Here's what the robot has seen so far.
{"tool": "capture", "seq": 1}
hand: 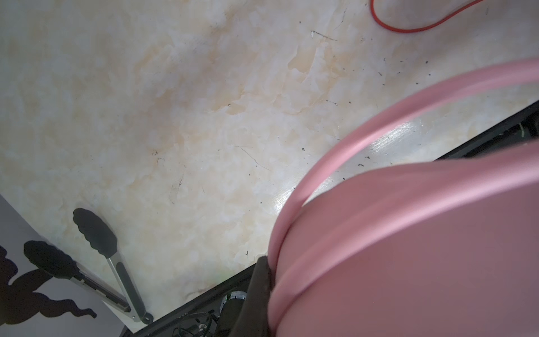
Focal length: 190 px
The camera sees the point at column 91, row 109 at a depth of 291 mm.
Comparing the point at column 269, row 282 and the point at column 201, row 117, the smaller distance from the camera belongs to the point at column 269, row 282.
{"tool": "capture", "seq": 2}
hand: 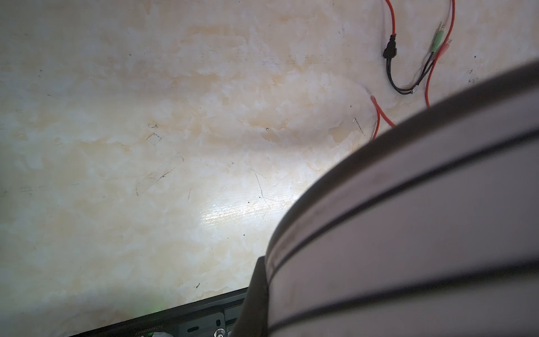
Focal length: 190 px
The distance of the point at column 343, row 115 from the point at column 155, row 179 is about 281 mm.
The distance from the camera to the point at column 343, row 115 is 298 mm.
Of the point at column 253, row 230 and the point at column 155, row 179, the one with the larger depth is the point at column 253, row 230.
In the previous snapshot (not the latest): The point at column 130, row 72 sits 275 mm from the camera.
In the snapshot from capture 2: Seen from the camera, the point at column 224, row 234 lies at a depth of 276 mm.
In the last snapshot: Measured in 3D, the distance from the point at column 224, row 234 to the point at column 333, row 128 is 223 mm.
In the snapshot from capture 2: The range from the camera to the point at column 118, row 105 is 216 mm.
